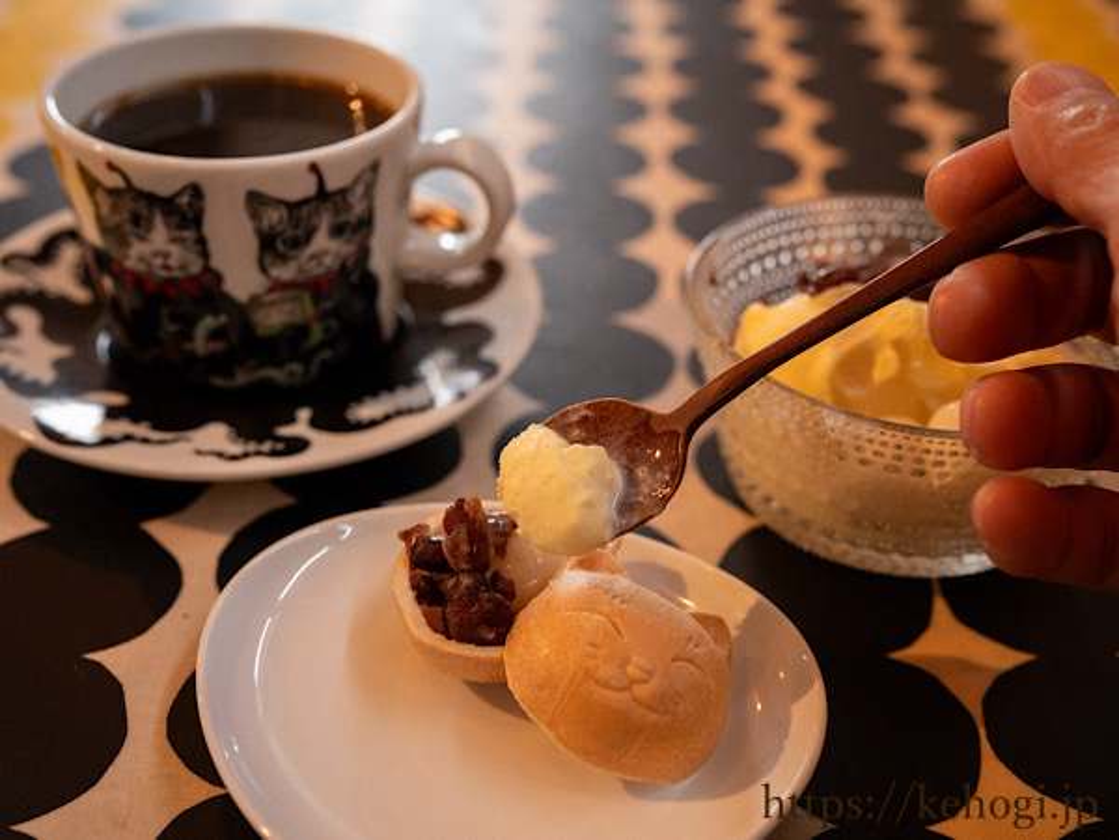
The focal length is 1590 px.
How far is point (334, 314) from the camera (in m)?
0.39
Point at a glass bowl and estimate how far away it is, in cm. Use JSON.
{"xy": [828, 443], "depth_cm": 34.6}
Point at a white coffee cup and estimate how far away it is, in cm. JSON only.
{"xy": [256, 211], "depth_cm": 36.6}
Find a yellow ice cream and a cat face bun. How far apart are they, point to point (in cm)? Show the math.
Yellow ice cream: at (873, 359), depth ~ 36.8 cm
Cat face bun: at (621, 672), depth ~ 30.0 cm
Gap in the image plane ~ 8.7 cm
Depth gap = 36.8 - 30.0 = 6.8 cm
Total distance = sqrt(gap in the image plane**2 + depth gap**2) = sqrt(8.7**2 + 6.8**2) = 11.0 cm
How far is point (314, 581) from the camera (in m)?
0.34
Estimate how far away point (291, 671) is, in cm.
31.9
